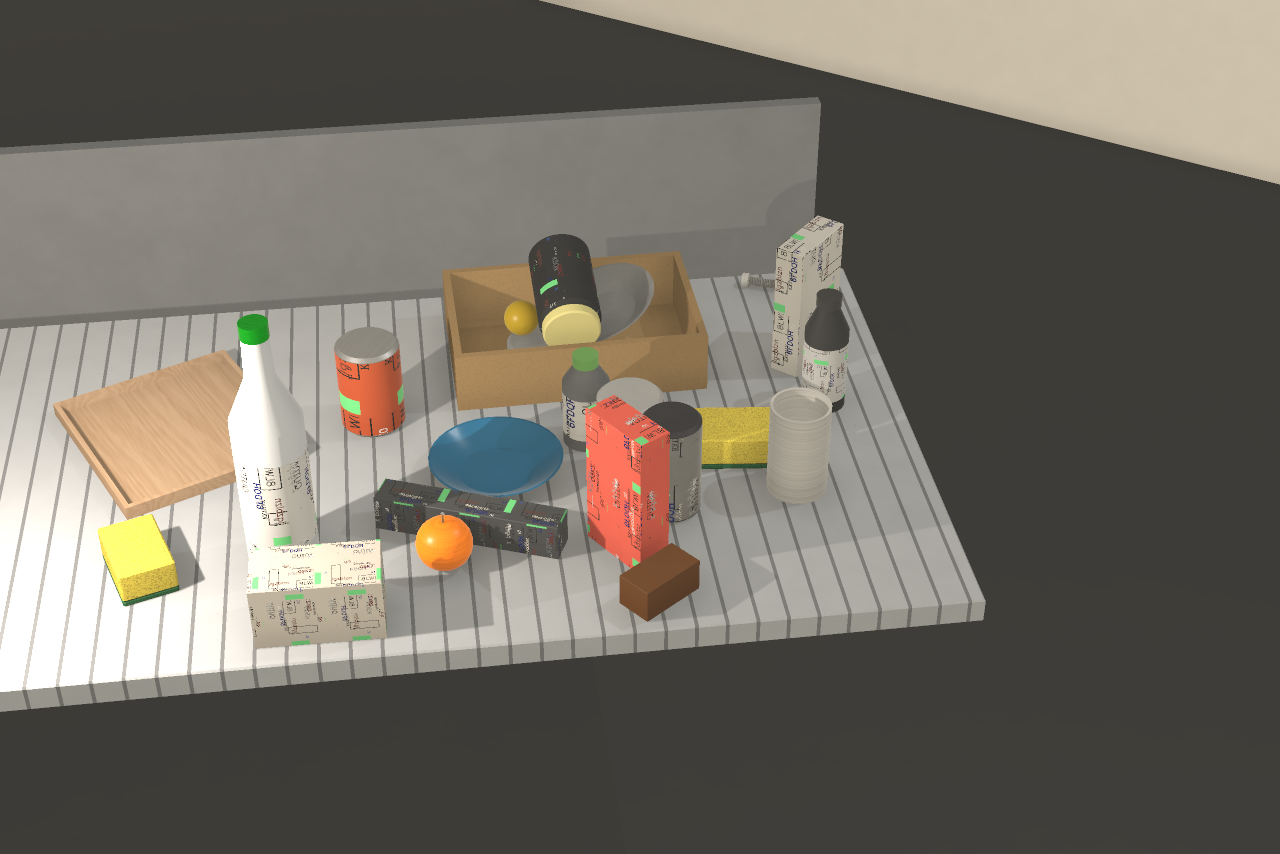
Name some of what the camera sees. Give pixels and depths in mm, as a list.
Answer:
- box [627, 481]: 1992 mm
- block [659, 582]: 1980 mm

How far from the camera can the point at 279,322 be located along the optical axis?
2449mm

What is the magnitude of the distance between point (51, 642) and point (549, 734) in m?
1.048

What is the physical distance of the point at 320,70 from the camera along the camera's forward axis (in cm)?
470.6

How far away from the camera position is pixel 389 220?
8.769 feet

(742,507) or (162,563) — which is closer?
(162,563)

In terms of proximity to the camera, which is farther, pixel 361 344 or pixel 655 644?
pixel 361 344

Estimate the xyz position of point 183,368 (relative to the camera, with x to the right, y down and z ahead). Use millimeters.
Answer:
(-554, -71, 2345)

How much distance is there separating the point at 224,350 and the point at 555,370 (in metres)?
0.420

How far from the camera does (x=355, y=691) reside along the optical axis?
2.946 m

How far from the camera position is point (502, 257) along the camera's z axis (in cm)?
273.2

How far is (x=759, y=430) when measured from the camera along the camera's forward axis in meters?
2.191

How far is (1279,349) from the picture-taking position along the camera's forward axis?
3.711m

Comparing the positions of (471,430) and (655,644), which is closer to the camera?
(655,644)

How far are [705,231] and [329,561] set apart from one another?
990mm

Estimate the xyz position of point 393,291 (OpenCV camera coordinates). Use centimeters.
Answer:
(-34.9, -19.2, 274.0)

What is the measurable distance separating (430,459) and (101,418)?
16.26 inches

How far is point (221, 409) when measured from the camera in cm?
228.9
